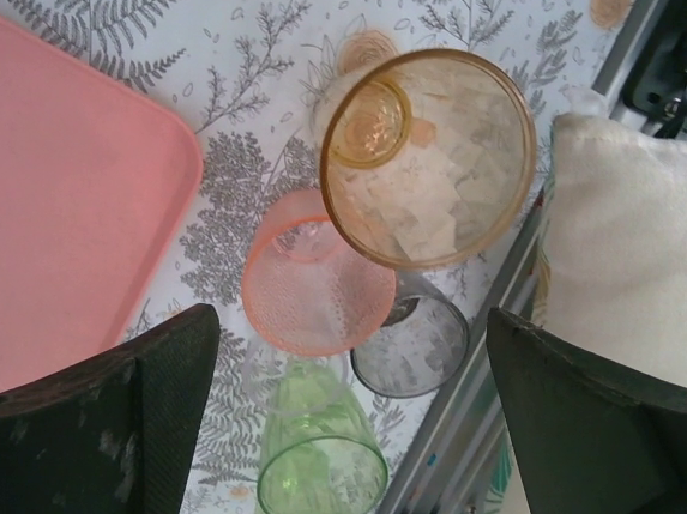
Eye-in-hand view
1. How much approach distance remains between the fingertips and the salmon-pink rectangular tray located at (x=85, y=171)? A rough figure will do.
Approximately 14 cm
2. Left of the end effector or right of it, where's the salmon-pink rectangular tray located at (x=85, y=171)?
Left
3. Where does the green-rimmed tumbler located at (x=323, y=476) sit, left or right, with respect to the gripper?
Left
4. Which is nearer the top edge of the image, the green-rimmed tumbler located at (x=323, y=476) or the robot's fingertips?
The robot's fingertips
